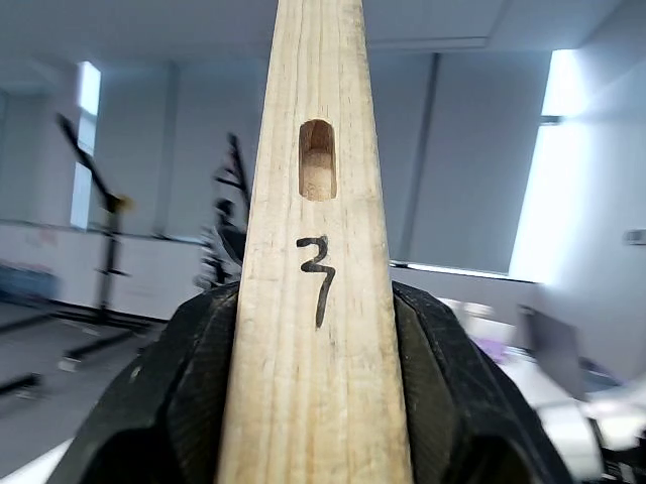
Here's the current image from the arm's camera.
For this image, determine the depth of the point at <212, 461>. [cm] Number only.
6.4
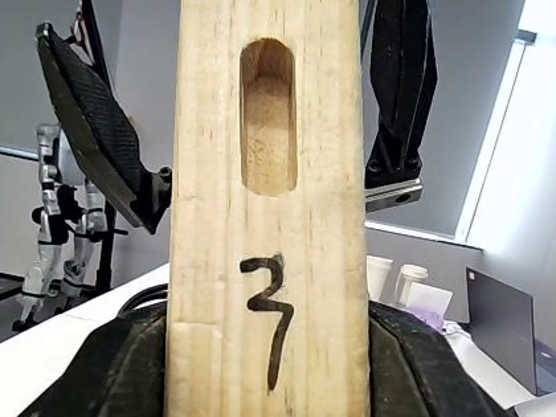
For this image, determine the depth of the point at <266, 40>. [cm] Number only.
9.4
